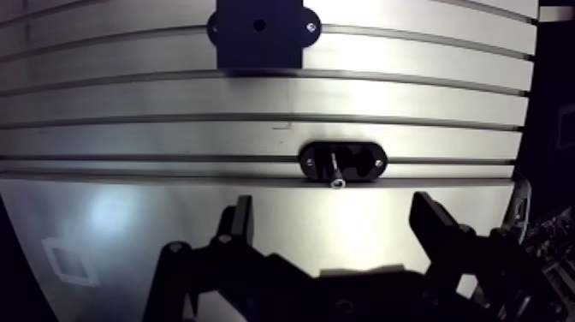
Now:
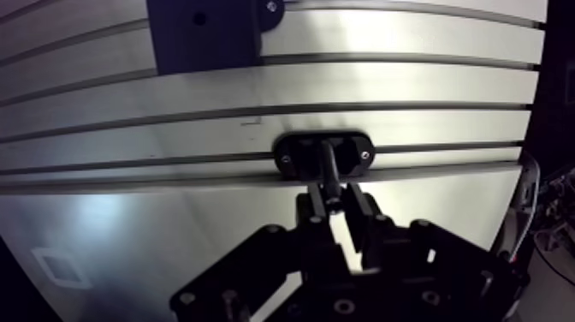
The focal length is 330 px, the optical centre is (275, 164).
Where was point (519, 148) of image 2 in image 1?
[512, 167]
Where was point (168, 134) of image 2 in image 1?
[205, 131]
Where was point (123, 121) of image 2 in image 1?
[163, 116]
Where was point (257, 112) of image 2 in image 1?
[288, 119]
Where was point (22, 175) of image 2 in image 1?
[47, 162]
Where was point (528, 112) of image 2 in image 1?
[519, 134]
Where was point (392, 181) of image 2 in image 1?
[401, 189]
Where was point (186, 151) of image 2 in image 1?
[219, 149]
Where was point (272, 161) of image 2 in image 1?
[297, 164]
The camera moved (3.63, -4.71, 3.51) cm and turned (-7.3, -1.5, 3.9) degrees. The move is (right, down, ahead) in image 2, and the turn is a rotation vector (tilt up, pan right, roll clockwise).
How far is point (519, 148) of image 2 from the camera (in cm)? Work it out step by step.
Same point in image 1: (512, 167)
Lens distortion: too large to triangulate
Depth ≈ 33.1 cm
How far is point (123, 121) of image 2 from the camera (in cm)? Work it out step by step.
Same point in image 1: (163, 116)
Lens distortion: too large to triangulate
Depth ≈ 32.5 cm
